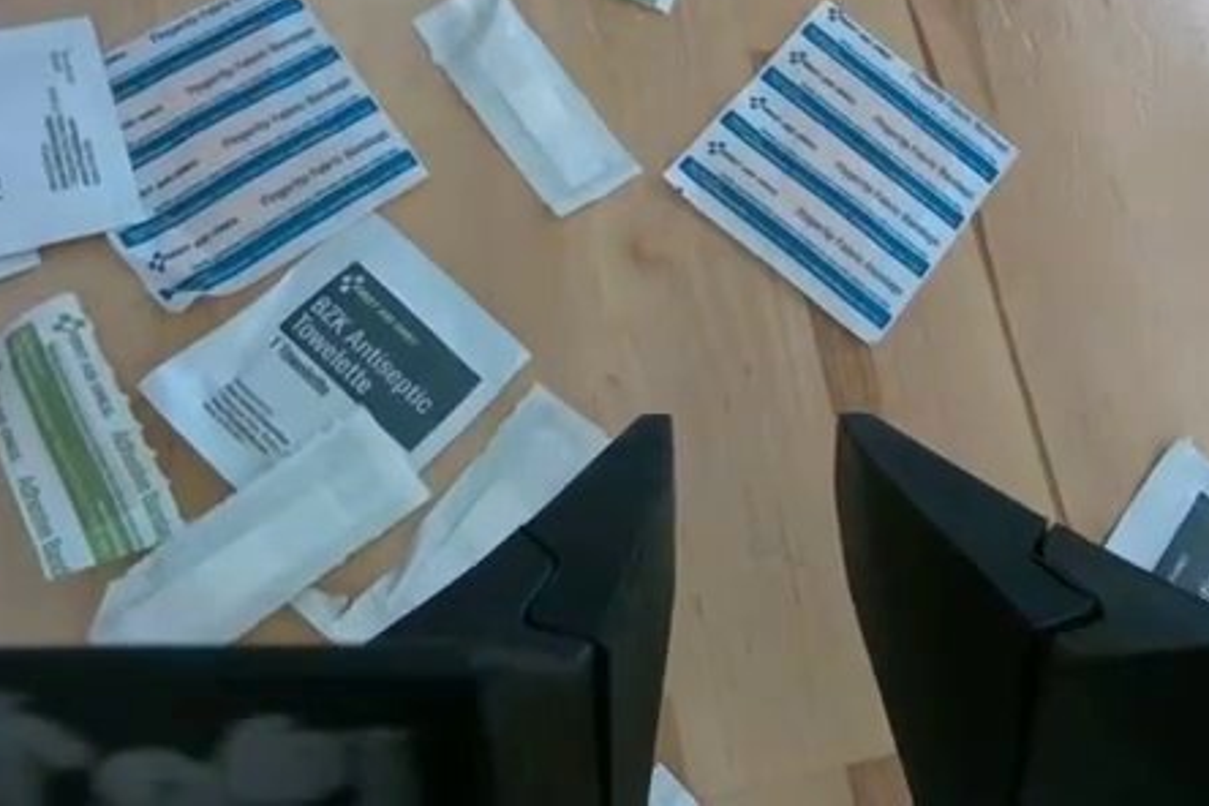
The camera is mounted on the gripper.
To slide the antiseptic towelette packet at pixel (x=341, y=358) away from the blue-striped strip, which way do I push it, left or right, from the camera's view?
left
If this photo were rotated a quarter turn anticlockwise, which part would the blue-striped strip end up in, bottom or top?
top
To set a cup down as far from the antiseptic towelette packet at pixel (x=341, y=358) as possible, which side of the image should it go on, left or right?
right
